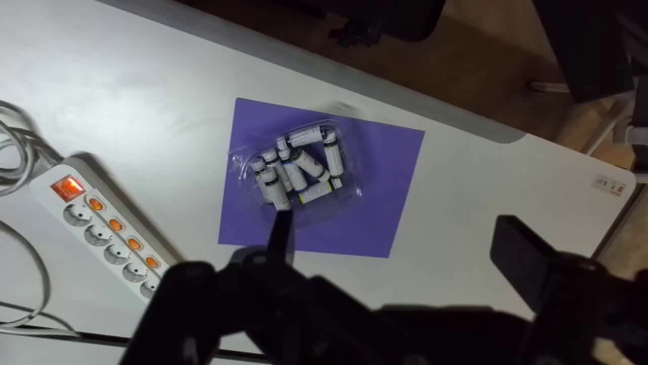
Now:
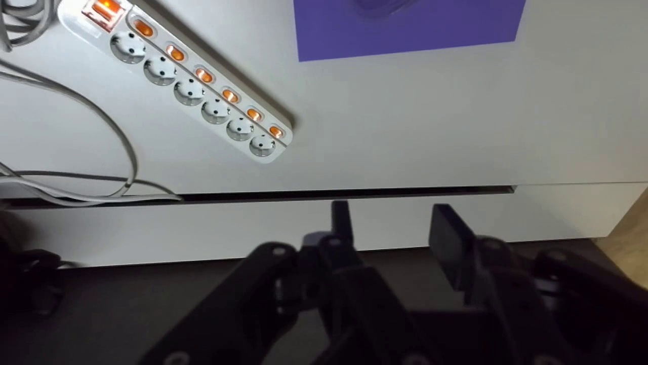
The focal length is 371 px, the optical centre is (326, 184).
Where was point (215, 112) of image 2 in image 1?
[136, 271]
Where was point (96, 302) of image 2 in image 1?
out of view
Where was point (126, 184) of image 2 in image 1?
[30, 315]
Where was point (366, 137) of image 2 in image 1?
hidden
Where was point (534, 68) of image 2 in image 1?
[404, 279]
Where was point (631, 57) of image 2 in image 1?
[476, 283]
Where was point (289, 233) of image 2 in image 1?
out of view
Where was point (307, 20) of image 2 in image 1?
[230, 216]
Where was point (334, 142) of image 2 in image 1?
hidden
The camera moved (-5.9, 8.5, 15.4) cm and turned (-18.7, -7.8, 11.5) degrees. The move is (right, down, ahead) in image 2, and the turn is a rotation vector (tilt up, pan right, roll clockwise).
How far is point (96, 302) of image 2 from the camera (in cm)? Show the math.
Match in image 1: out of view, so can't triangulate
Depth ≈ 68.1 cm
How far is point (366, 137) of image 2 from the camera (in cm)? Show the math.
Match in image 1: hidden, so can't triangulate
Depth ≈ 62.7 cm
